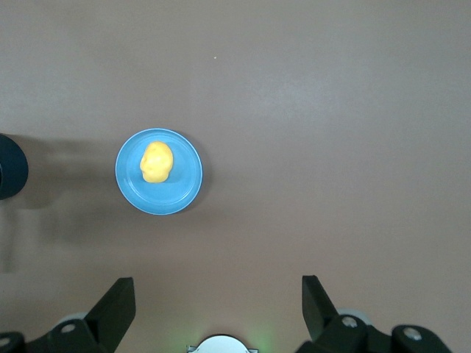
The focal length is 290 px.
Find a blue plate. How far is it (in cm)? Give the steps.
Pixel: (167, 198)
Opposite edges: (115, 171), (202, 171)
Size in pixels = 202 - 115 = 87 px
Actual size ~ 19.7 cm
Distance = focal length * actual size / size in pixels = 290 * 19.7 / 87 = 65.7 cm
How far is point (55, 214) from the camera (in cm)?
68.6
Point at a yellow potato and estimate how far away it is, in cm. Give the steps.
Pixel: (157, 158)
Opposite edges: (148, 182), (165, 143)
Size in pixels = sqrt((165 - 148)**2 + (182 - 143)**2) = 43 px
Actual size ~ 9.2 cm
Distance = focal length * actual size / size in pixels = 290 * 9.2 / 43 = 62.0 cm
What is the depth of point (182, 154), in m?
0.649
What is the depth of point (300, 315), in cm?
71.1
